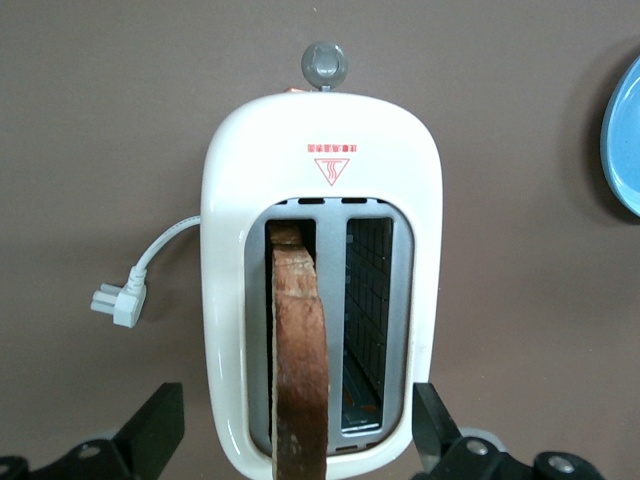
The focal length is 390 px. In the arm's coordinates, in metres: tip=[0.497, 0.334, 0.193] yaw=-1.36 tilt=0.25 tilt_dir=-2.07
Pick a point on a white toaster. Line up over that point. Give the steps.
White toaster: at (230, 201)
Spot straight below the gripper: (299, 390)
Offset right in the image ≈ -0.024 m
Offset up in the image ≈ 0.077 m
Image right, in the arm's axes = (cos(yaw), sin(yaw)) = (cos(-1.36), sin(-1.36)) = (0.209, -0.978)
Image up, in the arm's axes = (-sin(yaw), cos(yaw)) = (0.978, 0.209)
Move = offset right × image right + offset up × image up = -0.024 × (0.209, -0.978) + 0.077 × (0.978, 0.209) = (0.070, 0.040) m
Target = tip + move = (0.497, 0.334) + (0.070, 0.040) = (0.567, 0.374) m
Distance to move = √(0.070² + 0.040²) = 0.081 m
Lined up before moving (within 0.02 m)? 0.081 ≥ 0.02, so no
